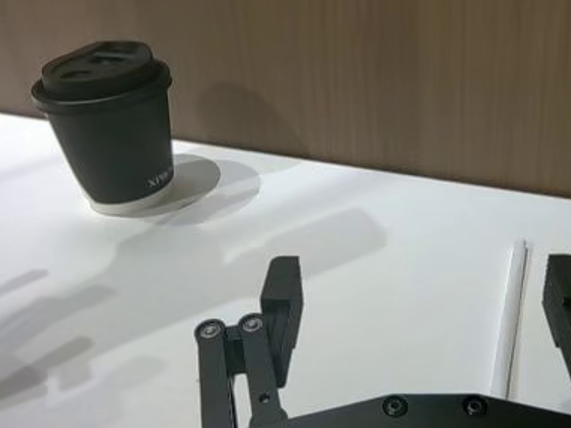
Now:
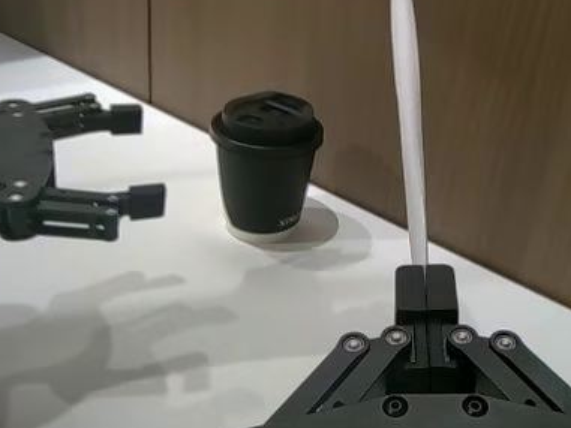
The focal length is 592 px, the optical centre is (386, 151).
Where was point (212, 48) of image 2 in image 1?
[25, 23]
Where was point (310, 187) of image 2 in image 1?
[180, 143]
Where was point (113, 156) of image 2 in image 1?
out of view
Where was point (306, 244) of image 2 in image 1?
[186, 200]
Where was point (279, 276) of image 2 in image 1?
[159, 237]
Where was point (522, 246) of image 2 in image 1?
[415, 137]
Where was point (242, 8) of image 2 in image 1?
out of view
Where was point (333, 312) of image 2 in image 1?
[225, 262]
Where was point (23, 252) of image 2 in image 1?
out of view
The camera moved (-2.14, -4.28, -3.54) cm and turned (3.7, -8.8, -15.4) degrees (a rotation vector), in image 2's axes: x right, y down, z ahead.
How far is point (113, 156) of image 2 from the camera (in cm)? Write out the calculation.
Match in image 1: out of view, so can't triangulate
Depth by eye ≈ 53.2 cm
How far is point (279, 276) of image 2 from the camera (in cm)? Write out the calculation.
Match in image 1: (159, 237)
Lens distortion: small
With the camera's turn undone = (159, 237) rotated by (-3.7, 8.8, 15.4) degrees = (237, 222)
Parallax in y = 222 - 276 = -54 px
Pixels from centre = 222 - 151 = 71 px
Depth = (focal length · move down - pixels from centre · move ahead) / parallax = (592 · (-4.28) - 71 · (-3.54)) / (-54) = (-2533.76 - (-251.34)) / (-54) = -2282.42 / (-54) = 42.3 cm
